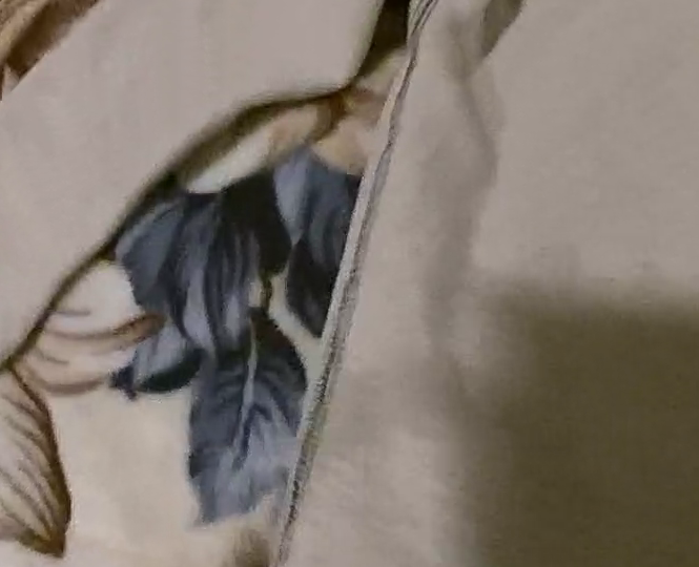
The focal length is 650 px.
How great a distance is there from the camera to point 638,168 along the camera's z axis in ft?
0.54

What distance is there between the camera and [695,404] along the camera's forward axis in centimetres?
13.8

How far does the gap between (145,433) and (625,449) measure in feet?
0.41

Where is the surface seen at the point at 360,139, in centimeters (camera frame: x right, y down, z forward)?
(0.3, -4.2, 18.5)

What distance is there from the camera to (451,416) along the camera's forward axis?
0.494ft

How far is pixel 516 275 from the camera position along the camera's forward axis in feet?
0.53

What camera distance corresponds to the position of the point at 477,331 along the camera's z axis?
0.16m

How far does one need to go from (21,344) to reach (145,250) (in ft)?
0.17

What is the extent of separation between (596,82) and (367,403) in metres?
0.12

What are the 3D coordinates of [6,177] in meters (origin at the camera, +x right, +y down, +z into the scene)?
(-0.123, -0.045, 0.213)

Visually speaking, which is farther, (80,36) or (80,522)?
(80,36)

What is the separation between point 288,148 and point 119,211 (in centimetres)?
5.6

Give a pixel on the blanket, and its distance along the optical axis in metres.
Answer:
[216, 329], 0.174 metres

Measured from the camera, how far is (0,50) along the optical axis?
0.25 metres

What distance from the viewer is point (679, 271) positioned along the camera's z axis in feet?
0.50

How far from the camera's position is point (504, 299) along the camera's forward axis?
0.522 feet

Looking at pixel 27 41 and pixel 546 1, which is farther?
pixel 27 41
